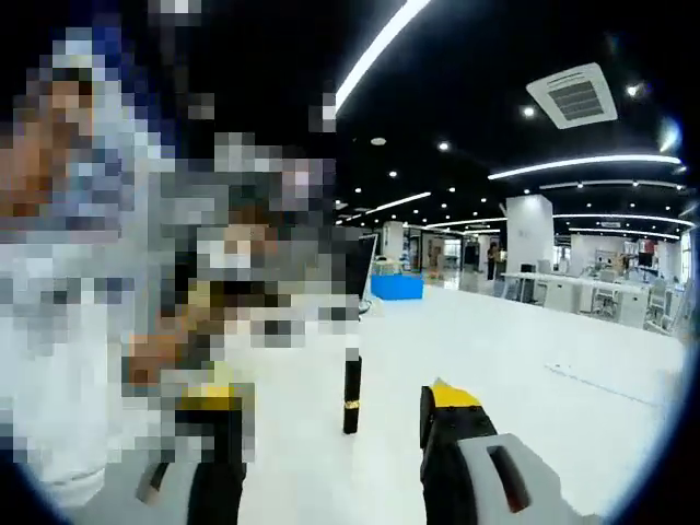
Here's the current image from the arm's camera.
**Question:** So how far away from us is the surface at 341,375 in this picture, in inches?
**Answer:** 14.4 inches or so.

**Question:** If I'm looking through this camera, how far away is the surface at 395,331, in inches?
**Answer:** 23.3 inches, roughly.

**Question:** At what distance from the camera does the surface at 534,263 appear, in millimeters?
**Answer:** 4260 millimeters or so.

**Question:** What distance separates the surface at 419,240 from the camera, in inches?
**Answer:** 224.4 inches, roughly.

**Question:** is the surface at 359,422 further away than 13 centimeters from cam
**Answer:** yes

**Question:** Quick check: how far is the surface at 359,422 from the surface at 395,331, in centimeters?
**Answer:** Estimated: 37.2 centimeters.

